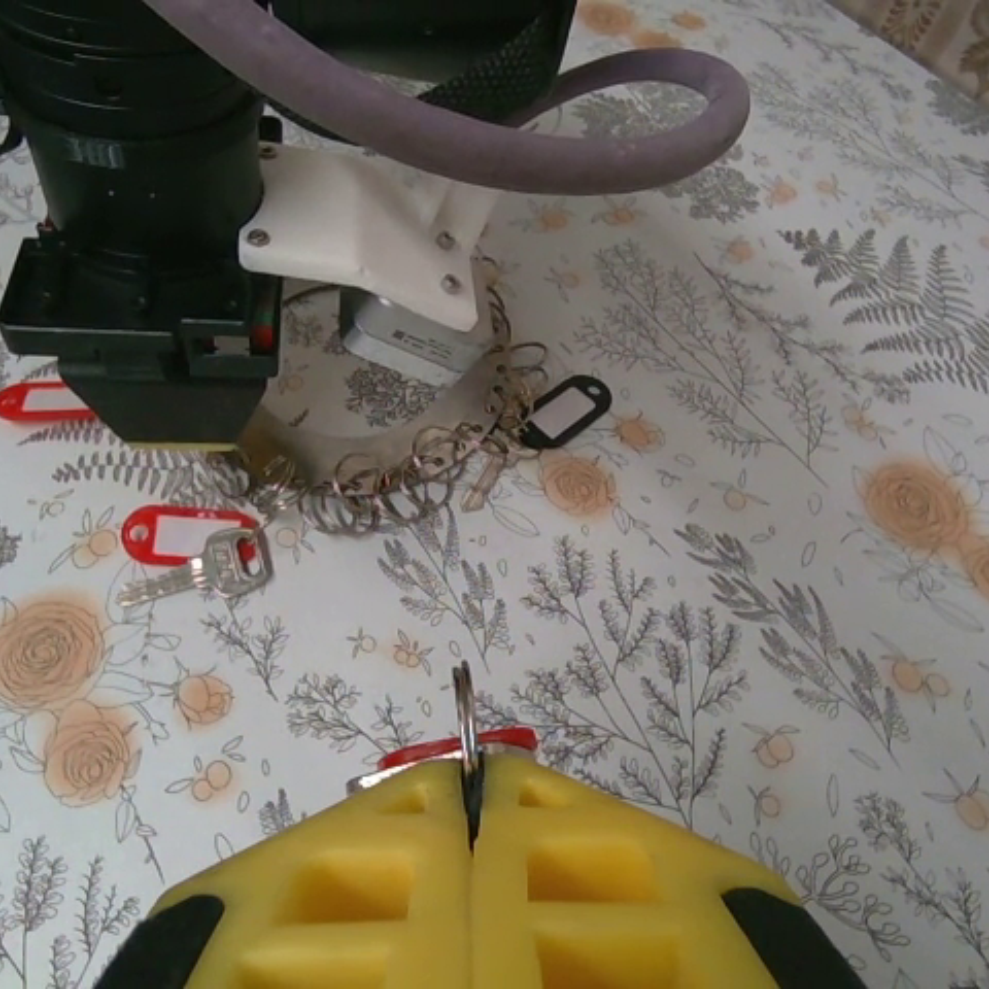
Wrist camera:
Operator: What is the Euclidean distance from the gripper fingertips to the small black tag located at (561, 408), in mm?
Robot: approx. 261 millimetres
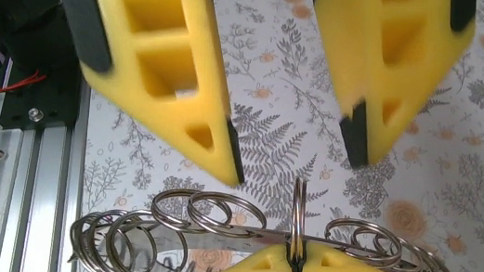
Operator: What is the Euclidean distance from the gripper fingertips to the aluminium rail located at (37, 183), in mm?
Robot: approx. 354 millimetres
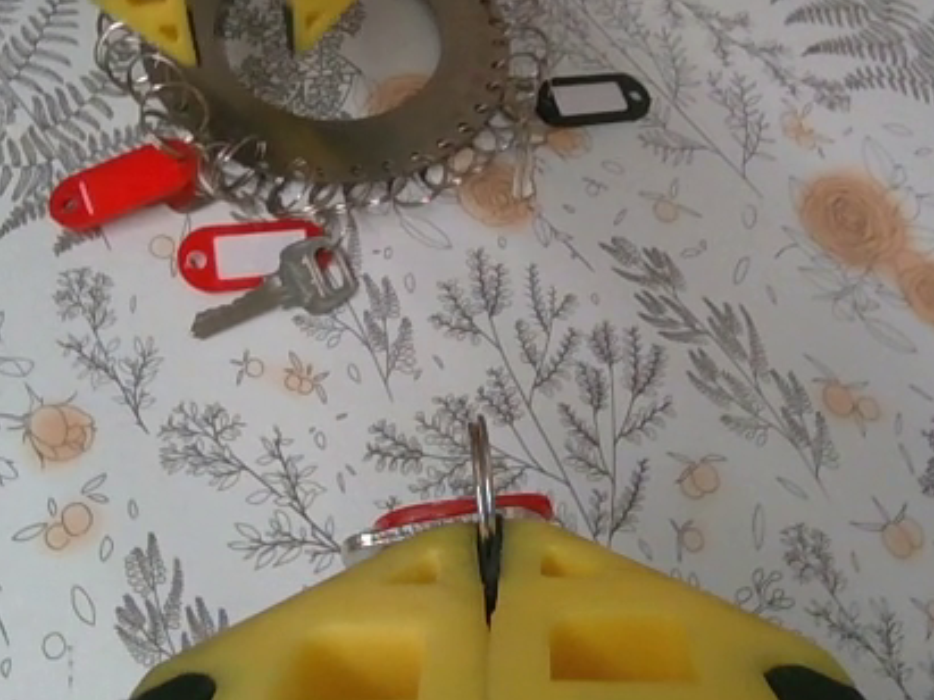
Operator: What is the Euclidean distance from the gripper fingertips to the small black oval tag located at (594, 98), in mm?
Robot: approx. 277 millimetres
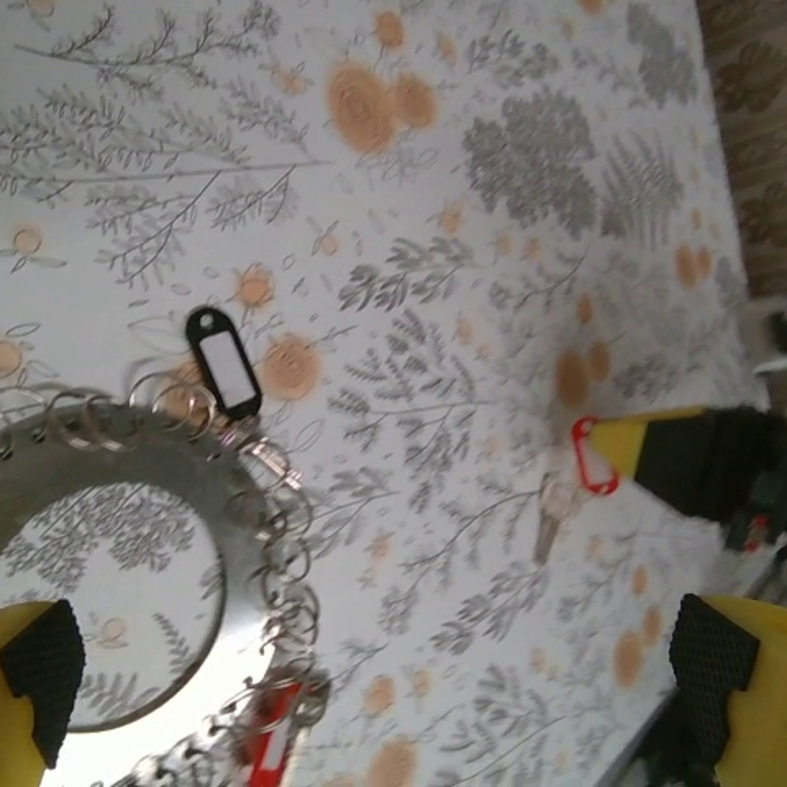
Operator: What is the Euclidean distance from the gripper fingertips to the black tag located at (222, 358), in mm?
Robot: approx. 185 millimetres
